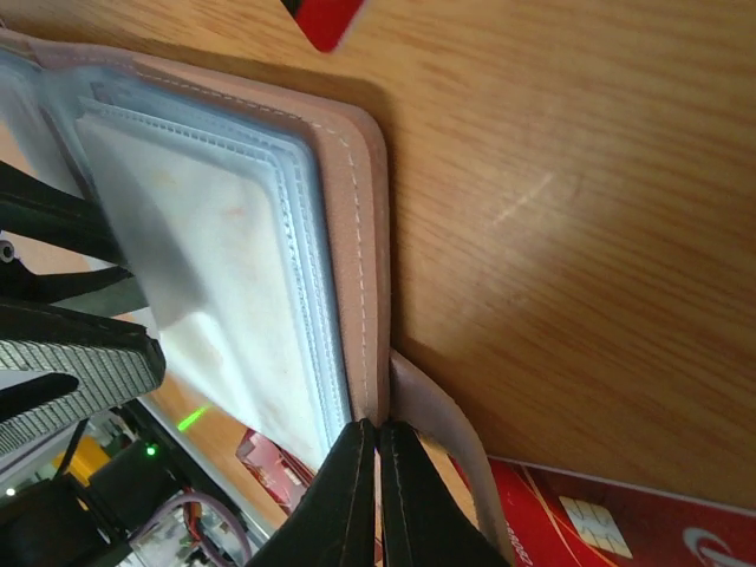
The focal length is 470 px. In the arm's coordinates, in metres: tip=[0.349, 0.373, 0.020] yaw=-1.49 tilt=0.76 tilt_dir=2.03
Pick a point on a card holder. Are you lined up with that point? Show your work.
Card holder: at (354, 213)
Where the gripper would land if lowered straight down: (398, 423)
Error right in the picture ≈ -0.005 m
Error up in the picture ≈ 0.053 m
Picture right, in the arm's axes = (cos(yaw), sin(yaw)) = (cos(-1.49), sin(-1.49)) = (0.081, -0.997)
Picture up, in the arm's axes = (-sin(yaw), cos(yaw)) = (0.997, 0.081)
Move = error right * picture right + error up * picture up = -0.005 * (0.081, -0.997) + 0.053 * (0.997, 0.081) = (0.052, 0.009) m
New position = tip + move = (0.349, 0.373) + (0.052, 0.009) = (0.401, 0.382) m
Length of the move = sqrt(0.052^2 + 0.009^2) = 0.053 m
Lined up (within 0.02 m)? 0.053 >= 0.02, so no
